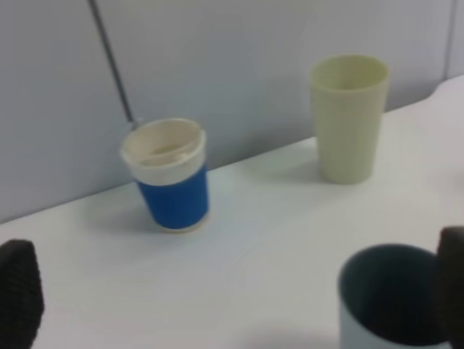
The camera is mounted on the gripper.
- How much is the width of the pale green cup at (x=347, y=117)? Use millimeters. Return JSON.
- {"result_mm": 66}
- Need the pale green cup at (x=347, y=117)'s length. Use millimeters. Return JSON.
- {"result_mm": 139}
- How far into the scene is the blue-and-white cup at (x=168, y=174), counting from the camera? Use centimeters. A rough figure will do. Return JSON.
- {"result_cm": 46}
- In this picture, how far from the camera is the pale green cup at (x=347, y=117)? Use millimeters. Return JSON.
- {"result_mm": 490}
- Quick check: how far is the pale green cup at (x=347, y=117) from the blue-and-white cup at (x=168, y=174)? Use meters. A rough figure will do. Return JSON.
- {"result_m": 0.19}
